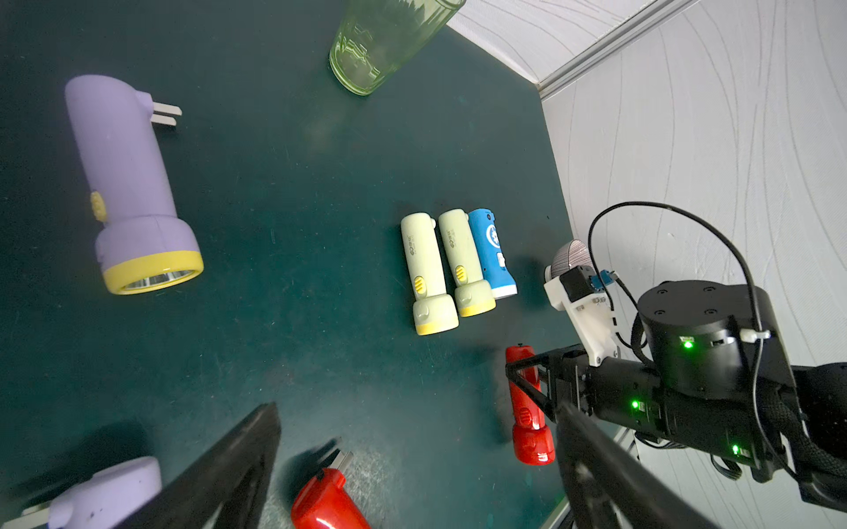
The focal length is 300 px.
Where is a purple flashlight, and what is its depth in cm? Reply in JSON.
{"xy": [145, 247], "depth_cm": 16.4}
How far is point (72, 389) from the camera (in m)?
0.164
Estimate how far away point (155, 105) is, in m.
0.200
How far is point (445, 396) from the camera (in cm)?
33.1
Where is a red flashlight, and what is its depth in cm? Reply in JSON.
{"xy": [530, 432], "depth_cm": 33.1}
